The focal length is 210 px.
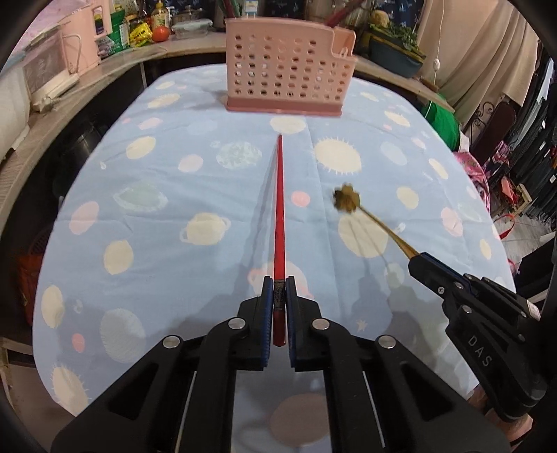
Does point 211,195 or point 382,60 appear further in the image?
point 382,60

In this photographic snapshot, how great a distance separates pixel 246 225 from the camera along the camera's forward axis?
186mm

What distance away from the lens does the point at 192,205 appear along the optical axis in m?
0.190

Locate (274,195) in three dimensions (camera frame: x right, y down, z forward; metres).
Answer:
(-0.005, -0.030, 0.207)

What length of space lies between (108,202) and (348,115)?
0.370m

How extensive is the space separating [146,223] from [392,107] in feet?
1.678

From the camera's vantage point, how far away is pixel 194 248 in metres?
0.168

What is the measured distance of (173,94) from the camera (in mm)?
312

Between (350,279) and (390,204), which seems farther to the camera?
(390,204)

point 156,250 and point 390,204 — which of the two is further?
point 390,204

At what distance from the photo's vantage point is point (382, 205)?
0.711ft

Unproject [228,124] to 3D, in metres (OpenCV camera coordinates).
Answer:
(-0.069, -0.137, 0.262)

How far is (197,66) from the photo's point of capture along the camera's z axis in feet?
1.563

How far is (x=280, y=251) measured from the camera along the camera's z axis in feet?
0.465

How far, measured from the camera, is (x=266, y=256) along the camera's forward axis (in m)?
0.173

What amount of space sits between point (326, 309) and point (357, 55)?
2.839ft

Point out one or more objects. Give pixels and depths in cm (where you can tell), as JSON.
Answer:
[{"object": "long red chopstick", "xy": [279, 208]}, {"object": "counter", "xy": [73, 93]}, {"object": "pink perforated utensil basket", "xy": [285, 70], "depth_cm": 23.2}]

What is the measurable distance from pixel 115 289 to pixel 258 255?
13.2 centimetres
